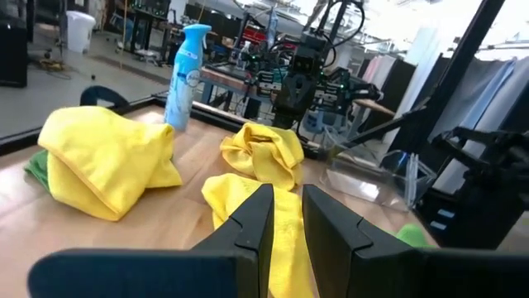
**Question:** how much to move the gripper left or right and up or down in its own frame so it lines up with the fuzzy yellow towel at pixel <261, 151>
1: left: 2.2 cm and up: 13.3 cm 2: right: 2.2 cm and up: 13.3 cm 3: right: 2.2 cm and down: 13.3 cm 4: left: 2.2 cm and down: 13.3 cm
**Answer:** 4

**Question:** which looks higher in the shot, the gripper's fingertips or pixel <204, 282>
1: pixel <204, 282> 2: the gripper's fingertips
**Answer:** 2

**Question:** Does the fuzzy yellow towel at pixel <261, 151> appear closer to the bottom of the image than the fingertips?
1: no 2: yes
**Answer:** 1

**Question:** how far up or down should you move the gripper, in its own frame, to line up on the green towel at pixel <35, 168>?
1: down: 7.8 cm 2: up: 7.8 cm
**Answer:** 1

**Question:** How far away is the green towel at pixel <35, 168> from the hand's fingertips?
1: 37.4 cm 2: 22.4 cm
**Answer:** 1

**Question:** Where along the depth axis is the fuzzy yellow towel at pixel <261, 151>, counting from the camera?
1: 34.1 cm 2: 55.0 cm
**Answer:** 2

